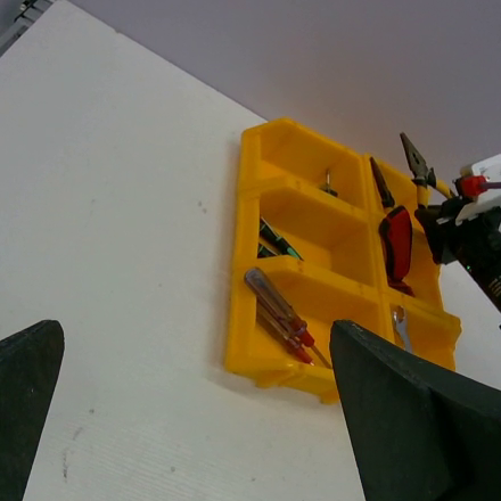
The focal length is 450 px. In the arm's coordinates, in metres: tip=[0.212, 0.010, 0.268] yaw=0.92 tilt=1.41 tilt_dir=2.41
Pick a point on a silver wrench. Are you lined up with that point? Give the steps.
Silver wrench: at (402, 329)
Going straight down, the gripper lands at: (64, 447)
Gap right in the image ≈ 0.355 m
Gap up in the image ≈ 0.142 m
Image right, in the arm's axes = (cos(yaw), sin(yaw)) = (cos(0.92), sin(0.92)) = (0.606, 0.796)
Image up, in the arm's axes = (-sin(yaw), cos(yaw)) = (-0.796, 0.606)
Move = gap right * image right + gap up * image up = 0.355 * (0.606, 0.796) + 0.142 * (-0.796, 0.606) = (0.102, 0.369) m
Target = tip + move = (0.212, 0.010) + (0.102, 0.369) = (0.314, 0.379) m
Distance to move = sqrt(0.102^2 + 0.369^2) = 0.383 m
Lined up (within 0.02 m)? 0.383 >= 0.02, so no
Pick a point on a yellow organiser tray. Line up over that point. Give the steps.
Yellow organiser tray: at (241, 296)
Going straight down, the gripper lands at: (64, 447)
Gap right in the image ≈ 0.156 m
Gap up in the image ≈ 0.159 m
Image right, in the arm's axes = (cos(yaw), sin(yaw)) = (cos(0.92), sin(0.92)) = (0.606, 0.796)
Image up, in the arm's axes = (-sin(yaw), cos(yaw)) = (-0.796, 0.606)
Move = gap right * image right + gap up * image up = 0.156 * (0.606, 0.796) + 0.159 * (-0.796, 0.606) = (-0.032, 0.221) m
Target = tip + move = (0.212, 0.010) + (-0.032, 0.221) = (0.180, 0.231) m
Distance to move = sqrt((-0.032)^2 + 0.221^2) = 0.223 m
Already lined up (within 0.02 m)? 0.223 >= 0.02, so no
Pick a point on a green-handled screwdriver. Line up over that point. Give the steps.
Green-handled screwdriver: at (277, 243)
Going straight down, the gripper lands at: (64, 447)
Gap right in the image ≈ 0.224 m
Gap up in the image ≈ 0.260 m
Image right, in the arm's axes = (cos(yaw), sin(yaw)) = (cos(0.92), sin(0.92)) = (0.606, 0.796)
Image up, in the arm's axes = (-sin(yaw), cos(yaw)) = (-0.796, 0.606)
Move = gap right * image right + gap up * image up = 0.224 * (0.606, 0.796) + 0.260 * (-0.796, 0.606) = (-0.071, 0.336) m
Target = tip + move = (0.212, 0.010) + (-0.071, 0.336) = (0.141, 0.346) m
Distance to move = sqrt((-0.071)^2 + 0.336^2) = 0.343 m
Already lined up (within 0.02 m)? 0.343 >= 0.02, so no
